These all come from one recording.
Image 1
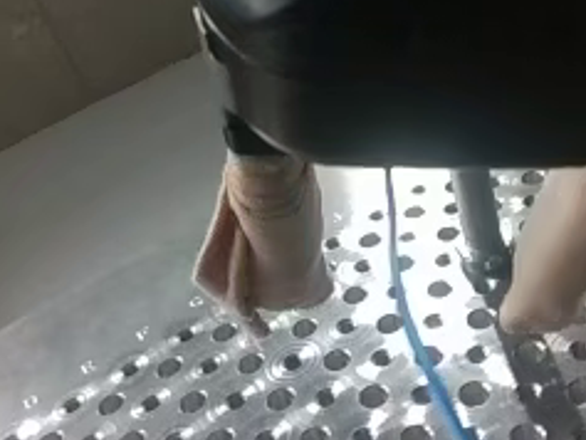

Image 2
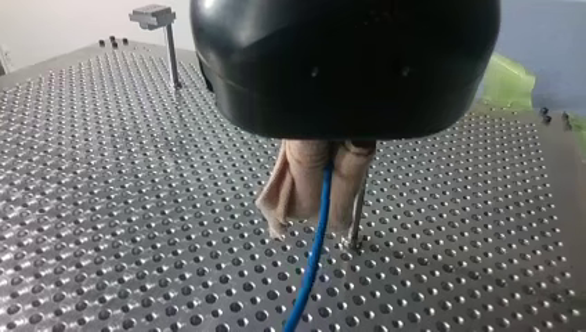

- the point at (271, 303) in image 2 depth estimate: 311 mm
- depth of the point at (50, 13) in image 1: 2263 mm
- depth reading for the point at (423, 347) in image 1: 214 mm
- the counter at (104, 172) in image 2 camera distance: 441 mm
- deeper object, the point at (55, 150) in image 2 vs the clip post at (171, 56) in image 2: The clip post at (171, 56) in image 2
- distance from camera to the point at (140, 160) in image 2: 462 mm
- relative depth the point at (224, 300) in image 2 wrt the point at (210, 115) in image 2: -253 mm
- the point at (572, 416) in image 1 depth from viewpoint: 179 mm
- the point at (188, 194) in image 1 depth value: 1756 mm
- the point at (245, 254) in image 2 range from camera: 352 mm
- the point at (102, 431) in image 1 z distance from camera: 229 mm
